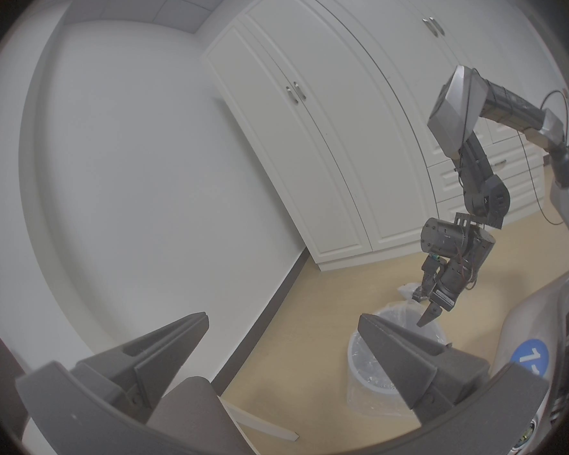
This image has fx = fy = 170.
pixel (x=280, y=299) depth from viewpoint (centimetres): 104.7
greater camera distance (pixel (x=144, y=203), pixel (x=420, y=263)): pixel (x=420, y=263)
pixel (x=358, y=368) vs pixel (x=161, y=318) farther: pixel (x=161, y=318)
pixel (x=228, y=159) vs pixel (x=217, y=341) nearer: pixel (x=217, y=341)
distance between pixel (x=420, y=263) and pixel (x=358, y=368) (centimetres): 69.4
3D distance between pixel (x=144, y=203) and pixel (x=228, y=159) (centimetres): 62.1
d(pixel (x=217, y=341), pixel (x=161, y=318)) (centimetres): 28.1
